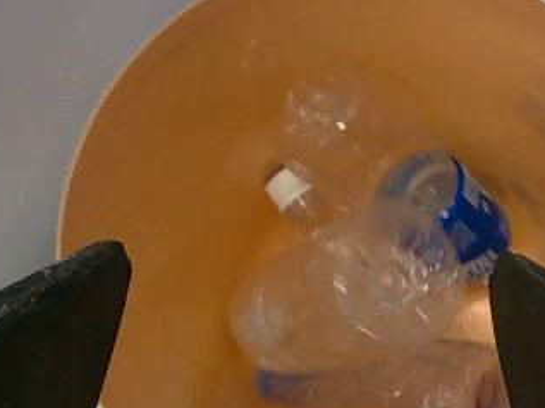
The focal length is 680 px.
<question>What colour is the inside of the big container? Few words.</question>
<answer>Orange</answer>
<question>I'd like the distance from the camera to pixel (145, 272). Tell me briefly.</question>
<answer>Pixel (145, 272) is at a depth of 32.7cm.</answer>
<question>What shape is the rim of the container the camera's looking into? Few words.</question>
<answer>Round, curved rim</answer>
<question>pixel (116, 257) or the bin seen at (171, 117) nearer to camera
Answer in a sentence.</question>
<answer>Between the bin seen at (171, 117) and pixel (116, 257), the nearer to the camera turns out to be pixel (116, 257).</answer>
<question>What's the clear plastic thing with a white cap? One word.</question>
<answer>Bottle</answer>
